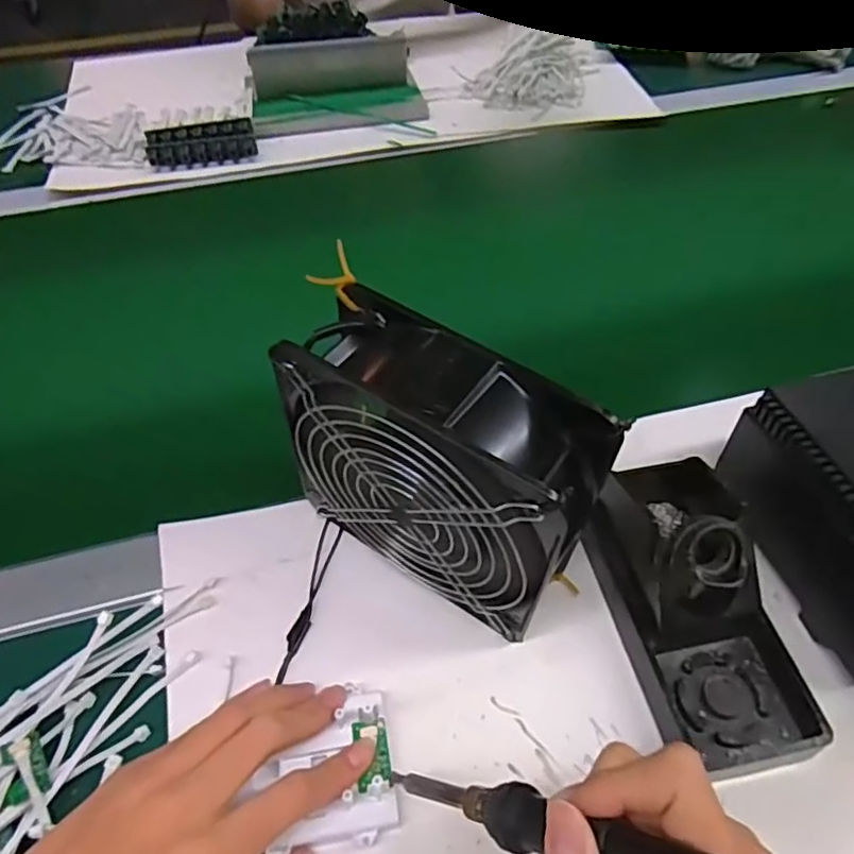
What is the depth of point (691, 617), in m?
0.291
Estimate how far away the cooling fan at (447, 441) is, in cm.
32.9
